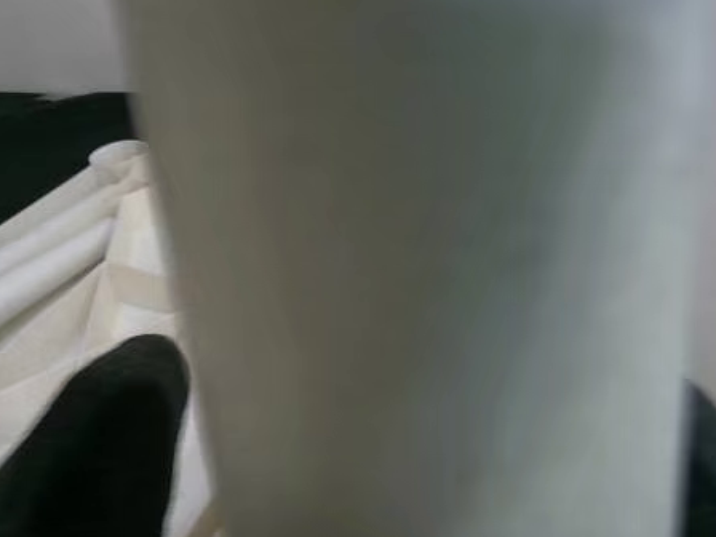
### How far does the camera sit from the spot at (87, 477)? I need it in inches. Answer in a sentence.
Relative to the camera, the spot at (87, 477) sits at a depth of 2.7 inches.

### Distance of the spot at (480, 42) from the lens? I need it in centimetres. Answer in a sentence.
From where the picture was taken, the spot at (480, 42) is about 4.6 centimetres away.

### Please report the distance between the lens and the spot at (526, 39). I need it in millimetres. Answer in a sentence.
The estimated depth of the spot at (526, 39) from the camera is 49 millimetres.

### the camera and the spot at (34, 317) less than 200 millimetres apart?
Nope.

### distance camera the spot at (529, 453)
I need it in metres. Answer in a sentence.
Seen from the camera, the spot at (529, 453) lies at a depth of 0.061 metres.

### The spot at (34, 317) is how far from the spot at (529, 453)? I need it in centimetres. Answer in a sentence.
Between the spot at (529, 453) and the spot at (34, 317), the distance is 36.9 centimetres.

